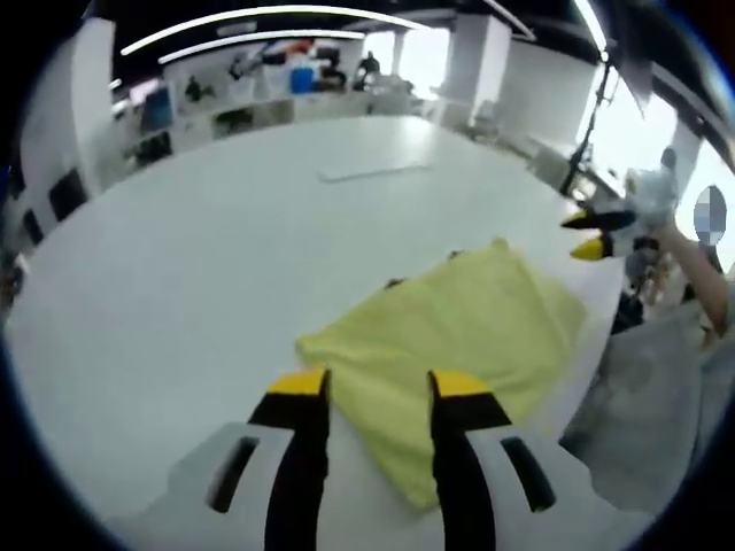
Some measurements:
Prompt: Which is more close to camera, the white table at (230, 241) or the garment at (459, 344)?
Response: the garment

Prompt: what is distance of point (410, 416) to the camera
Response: around 19.1 cm

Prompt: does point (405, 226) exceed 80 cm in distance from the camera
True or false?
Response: false

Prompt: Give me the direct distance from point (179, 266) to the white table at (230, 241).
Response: around 9.3 cm

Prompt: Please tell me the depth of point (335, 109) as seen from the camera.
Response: around 200.4 cm

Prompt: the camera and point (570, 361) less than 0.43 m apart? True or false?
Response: true

